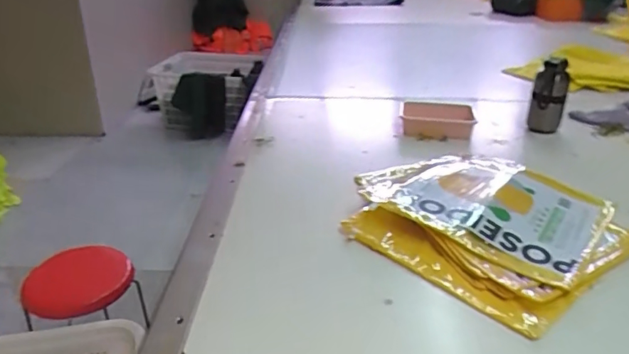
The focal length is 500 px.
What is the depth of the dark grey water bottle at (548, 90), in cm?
122.0
